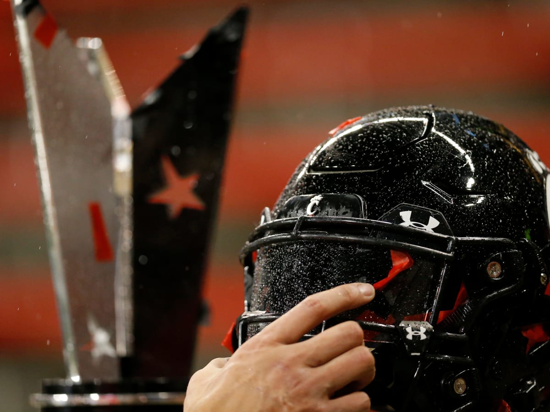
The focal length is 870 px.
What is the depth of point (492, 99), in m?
0.904
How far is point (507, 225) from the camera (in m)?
0.624
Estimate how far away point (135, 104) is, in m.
0.877
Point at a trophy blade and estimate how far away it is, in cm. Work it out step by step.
Location: (178, 197)
Endpoints: (151, 376), (233, 13)
Apparent size = sqrt((233 - 151)**2 + (376 - 13)**2) = 372 px
Physical size ~ 37.0 cm
Distance = focal length * physical size / apparent size = 870 * 37.0 / 372 = 86.5 cm
